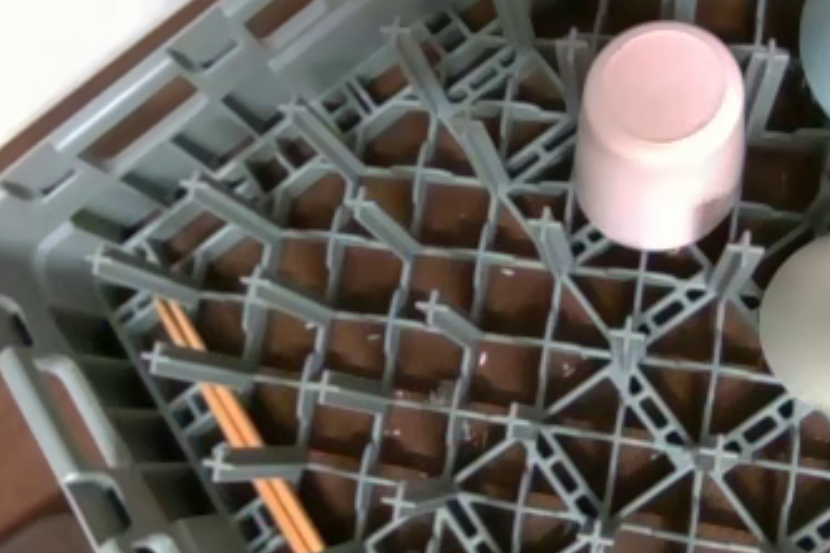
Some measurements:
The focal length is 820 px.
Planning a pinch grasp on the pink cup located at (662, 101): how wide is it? Close to 6.0 cm.
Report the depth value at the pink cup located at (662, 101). The depth is 29.3 cm.
